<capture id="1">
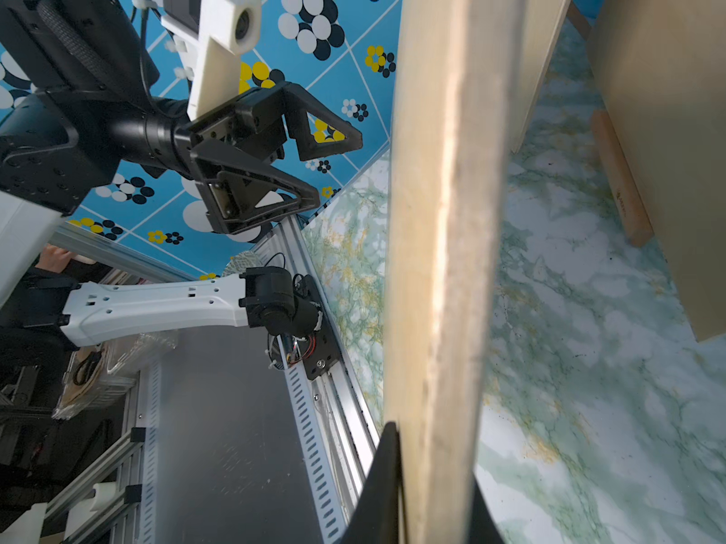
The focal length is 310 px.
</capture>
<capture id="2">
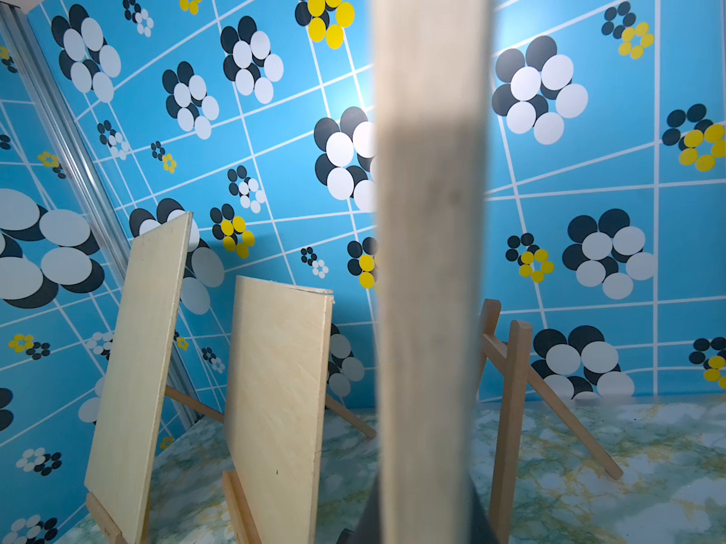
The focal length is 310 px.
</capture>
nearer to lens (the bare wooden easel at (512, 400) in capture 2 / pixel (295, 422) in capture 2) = bare wooden easel at (512, 400) in capture 2
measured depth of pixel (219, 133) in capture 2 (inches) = 25.5
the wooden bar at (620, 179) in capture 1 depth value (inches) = 13.3
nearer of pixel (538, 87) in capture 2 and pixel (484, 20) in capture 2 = pixel (484, 20) in capture 2
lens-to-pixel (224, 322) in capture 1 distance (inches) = 19.0
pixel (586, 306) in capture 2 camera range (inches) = 17.6
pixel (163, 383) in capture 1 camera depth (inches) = 30.2
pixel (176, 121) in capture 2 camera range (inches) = 26.9
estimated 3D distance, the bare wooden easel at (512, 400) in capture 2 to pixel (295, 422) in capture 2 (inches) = 8.5
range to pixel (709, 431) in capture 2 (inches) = 13.3
